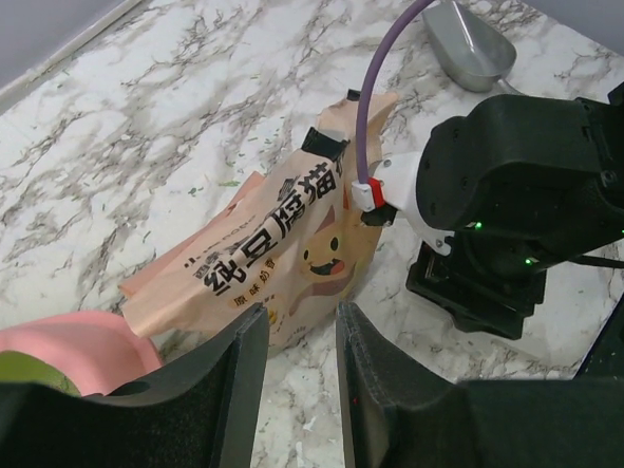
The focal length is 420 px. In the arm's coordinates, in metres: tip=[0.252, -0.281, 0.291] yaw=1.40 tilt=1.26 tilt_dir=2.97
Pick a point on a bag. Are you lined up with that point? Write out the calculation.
Bag: at (290, 247)
Going straight down, the gripper lands at: (312, 383)
Gap right in the picture ~ -0.014 m
Gap up in the picture ~ 0.083 m
Picture right, in the arm's axes = (cos(yaw), sin(yaw)) = (cos(1.40), sin(1.40)) = (0.170, 0.985)
Picture up, in the arm's axes = (-sin(yaw), cos(yaw)) = (-0.985, 0.170)
Move = gap right * picture right + gap up * picture up = -0.014 * (0.170, 0.985) + 0.083 * (-0.985, 0.170) = (-0.084, 0.000) m
New position = tip + move = (0.252, -0.281) + (-0.084, 0.000) = (0.168, -0.281) m
Length of the move = sqrt((-0.084)**2 + 0.000**2) = 0.084 m
Lined up (within 0.02 m)? 0.084 >= 0.02, so no
